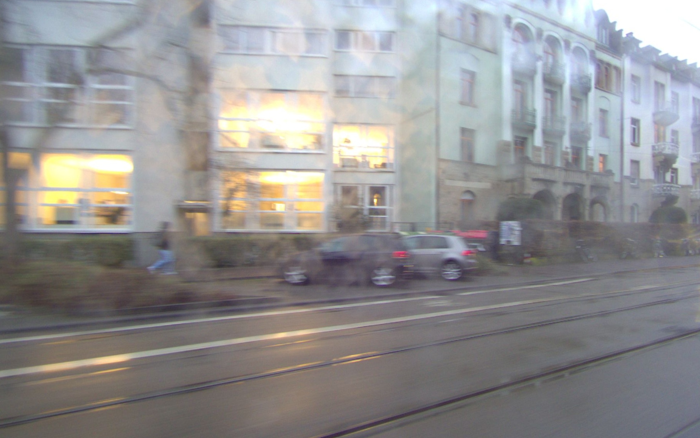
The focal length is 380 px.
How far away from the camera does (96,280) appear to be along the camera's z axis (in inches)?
292

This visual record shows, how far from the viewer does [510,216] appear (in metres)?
18.4

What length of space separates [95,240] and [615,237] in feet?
77.7

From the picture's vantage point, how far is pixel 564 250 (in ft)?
58.9

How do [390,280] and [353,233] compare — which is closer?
[390,280]

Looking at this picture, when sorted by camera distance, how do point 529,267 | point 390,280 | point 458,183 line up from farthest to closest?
1. point 458,183
2. point 529,267
3. point 390,280

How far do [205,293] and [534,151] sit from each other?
78.0 feet

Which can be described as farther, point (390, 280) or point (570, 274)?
point (570, 274)

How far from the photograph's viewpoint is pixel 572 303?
771cm

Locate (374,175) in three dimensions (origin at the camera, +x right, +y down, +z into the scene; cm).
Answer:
(155, -263, 2416)

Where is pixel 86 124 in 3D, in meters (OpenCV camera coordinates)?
(-9.78, -3.36, 14.44)

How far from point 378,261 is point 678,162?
41.7 metres

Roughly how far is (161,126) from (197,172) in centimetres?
297

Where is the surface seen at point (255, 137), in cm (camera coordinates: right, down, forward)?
(-455, -379, 1862)

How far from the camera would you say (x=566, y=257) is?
17751 mm

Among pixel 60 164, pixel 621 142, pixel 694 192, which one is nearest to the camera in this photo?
pixel 60 164

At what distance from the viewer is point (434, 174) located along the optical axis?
21616 mm

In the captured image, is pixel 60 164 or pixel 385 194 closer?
pixel 60 164

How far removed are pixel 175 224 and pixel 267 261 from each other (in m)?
5.46

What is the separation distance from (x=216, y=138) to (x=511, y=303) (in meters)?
15.5

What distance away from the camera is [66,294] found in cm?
722

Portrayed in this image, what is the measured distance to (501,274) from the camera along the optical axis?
13.1m

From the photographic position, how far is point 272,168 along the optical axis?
61.0ft
